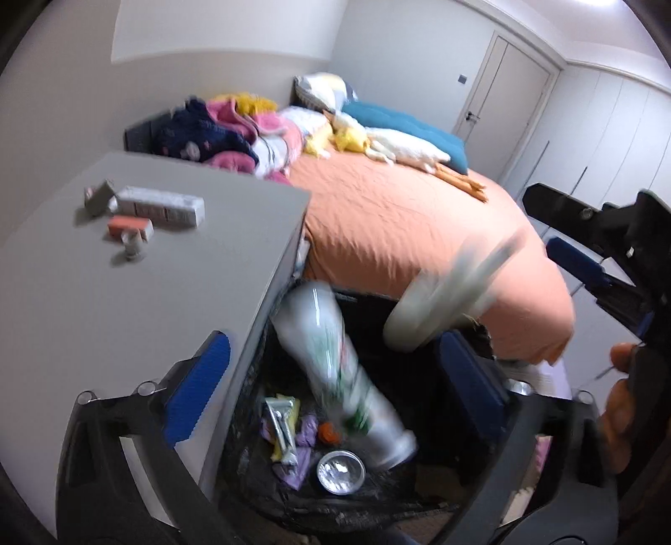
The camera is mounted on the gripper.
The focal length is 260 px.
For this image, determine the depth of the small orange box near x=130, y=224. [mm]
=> 240 mm
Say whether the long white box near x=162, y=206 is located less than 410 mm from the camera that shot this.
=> Yes
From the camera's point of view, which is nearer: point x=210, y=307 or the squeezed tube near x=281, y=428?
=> Point x=210, y=307
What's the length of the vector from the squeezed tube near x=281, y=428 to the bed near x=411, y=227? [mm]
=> 852 mm
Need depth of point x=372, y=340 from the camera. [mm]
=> 474 mm
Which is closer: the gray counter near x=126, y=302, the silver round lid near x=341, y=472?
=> The gray counter
